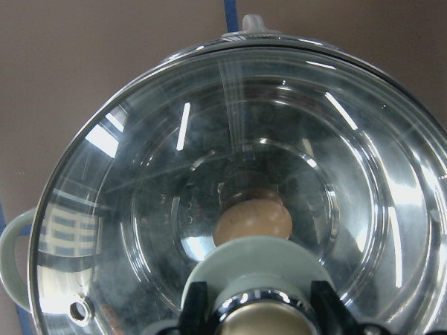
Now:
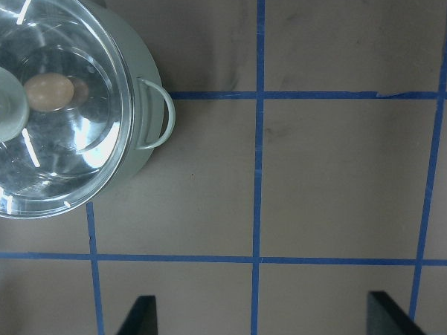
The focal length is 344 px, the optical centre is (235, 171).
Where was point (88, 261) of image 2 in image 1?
out of view
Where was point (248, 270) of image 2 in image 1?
out of view
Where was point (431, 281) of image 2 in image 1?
out of view
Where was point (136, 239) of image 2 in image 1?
out of view
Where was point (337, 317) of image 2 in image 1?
out of view
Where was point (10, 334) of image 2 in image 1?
out of view
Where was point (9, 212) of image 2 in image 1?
out of view
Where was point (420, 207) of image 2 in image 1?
out of view
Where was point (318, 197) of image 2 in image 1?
out of view
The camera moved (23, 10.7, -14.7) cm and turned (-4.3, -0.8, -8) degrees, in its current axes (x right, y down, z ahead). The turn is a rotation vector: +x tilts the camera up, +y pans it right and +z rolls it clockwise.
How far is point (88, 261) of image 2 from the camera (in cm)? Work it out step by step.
Match in image 1: out of view, so can't triangulate
Depth by eye ≈ 52.1 cm
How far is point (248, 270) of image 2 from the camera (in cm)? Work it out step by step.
Match in image 1: out of view, so can't triangulate
Depth by eye ≈ 51.7 cm
